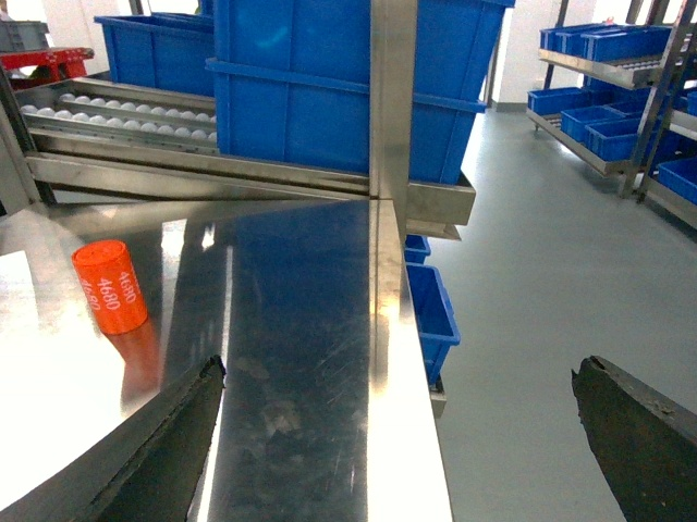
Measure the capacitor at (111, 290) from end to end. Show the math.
Real size ≈ 9.5 cm
Edges: (95, 241), (126, 334)
Size in the image = sqrt((126 - 95)^2 + (334 - 241)^2) = 98 px
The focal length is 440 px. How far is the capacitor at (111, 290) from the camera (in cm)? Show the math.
Distance = focal length * real size / size in the image = 440 * 9.5 / 98 = 42.7 cm
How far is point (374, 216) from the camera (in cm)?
68.1
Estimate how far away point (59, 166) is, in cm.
72.1
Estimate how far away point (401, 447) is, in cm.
31.8
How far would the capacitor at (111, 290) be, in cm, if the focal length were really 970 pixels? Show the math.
Distance = focal length * real size / size in the image = 970 * 9.5 / 98 = 94.0 cm
